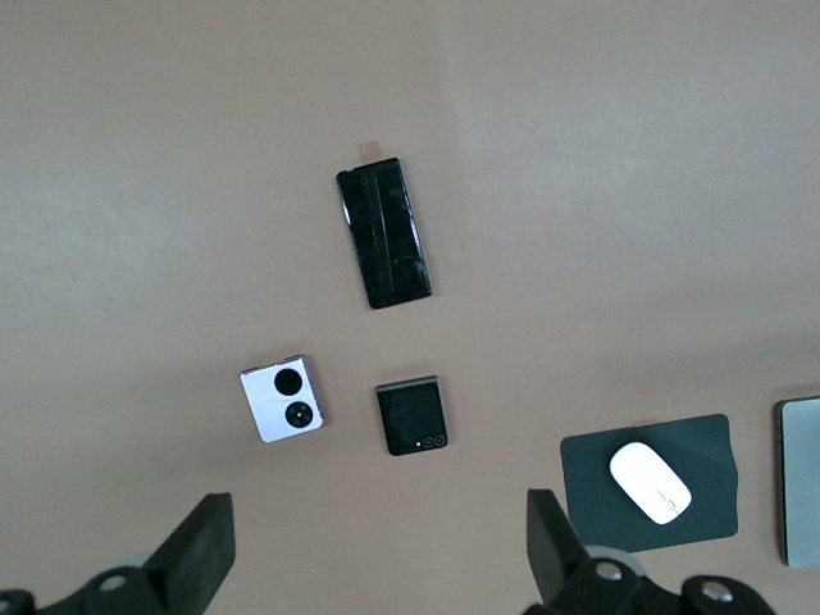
teleop check: sideways distance from claw to the small black phone at column 374, row 191? Tell me briefly.
Just about 1.3 inches to the left.
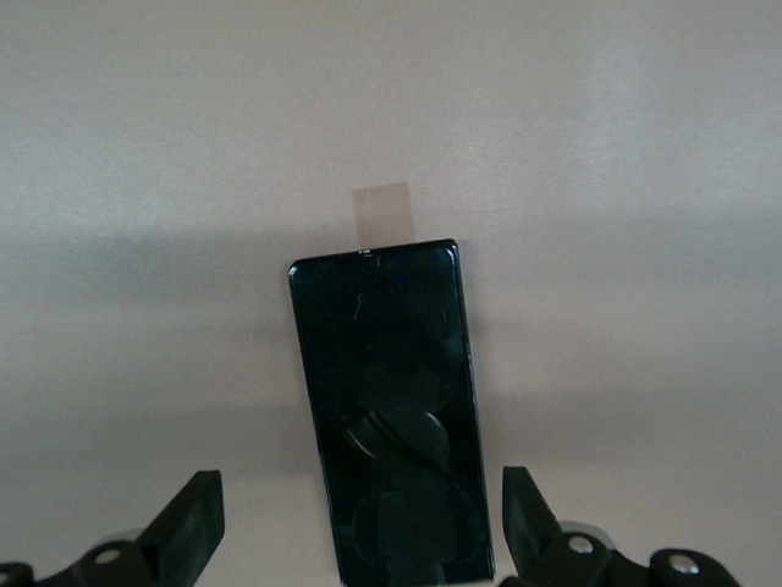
teleop check: sideways distance from claw to the small black phone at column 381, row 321? Tell me briefly.
Just about 0.2 inches to the right.
